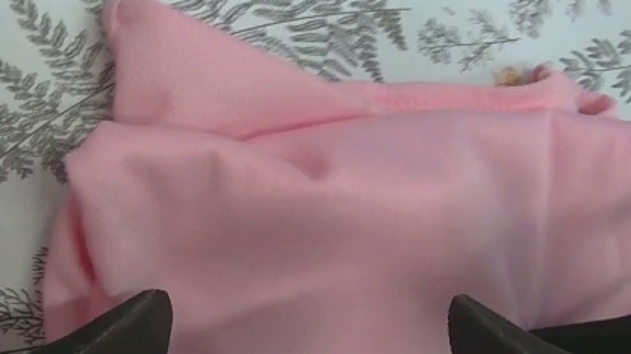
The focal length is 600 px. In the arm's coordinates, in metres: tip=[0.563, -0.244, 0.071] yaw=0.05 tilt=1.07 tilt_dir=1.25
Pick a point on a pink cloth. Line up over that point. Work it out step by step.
Pink cloth: at (310, 215)
Going straight down, the gripper lands at: (241, 302)
Gap right in the image ≈ 0.017 m
Gap up in the image ≈ 0.026 m
Image right, in the arm's axes = (cos(yaw), sin(yaw)) = (cos(0.05), sin(0.05)) = (0.999, 0.050)
Image up, in the arm's axes = (-sin(yaw), cos(yaw)) = (-0.050, 0.999)
Move = gap right · image right + gap up · image up = 0.017 · (0.999, 0.050) + 0.026 · (-0.050, 0.999) = (0.016, 0.027) m
New position = tip + move = (0.563, -0.244) + (0.016, 0.027) = (0.579, -0.217) m
Distance to move = √(0.016² + 0.027²) = 0.031 m
Already lined up (within 0.02 m)? 0.031 ≥ 0.02, so no
